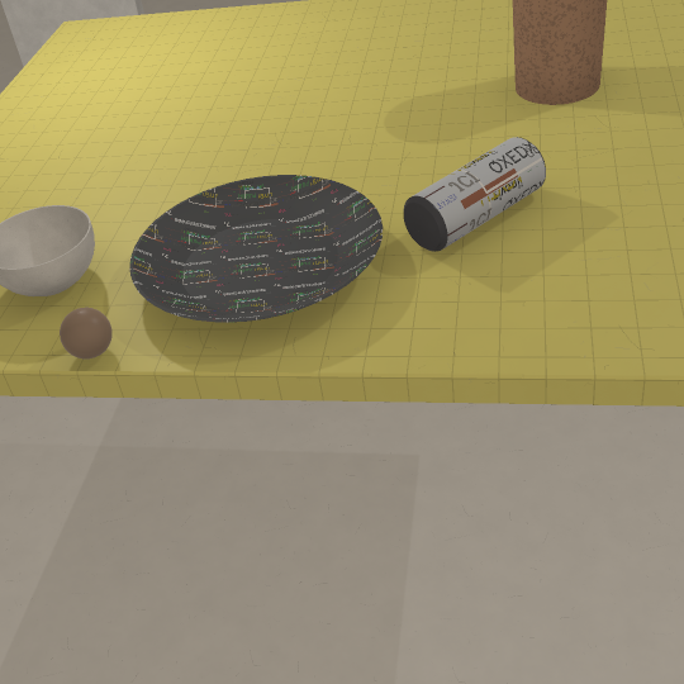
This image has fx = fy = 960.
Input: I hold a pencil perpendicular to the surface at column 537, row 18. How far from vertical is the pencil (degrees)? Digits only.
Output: 89
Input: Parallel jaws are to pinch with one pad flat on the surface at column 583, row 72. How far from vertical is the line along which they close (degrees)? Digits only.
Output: 88
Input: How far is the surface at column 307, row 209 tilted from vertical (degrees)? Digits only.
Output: 62
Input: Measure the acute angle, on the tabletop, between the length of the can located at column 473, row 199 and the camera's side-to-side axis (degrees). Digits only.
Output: 41
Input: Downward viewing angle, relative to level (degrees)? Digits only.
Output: 40
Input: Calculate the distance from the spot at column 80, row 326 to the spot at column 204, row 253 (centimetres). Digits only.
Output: 16
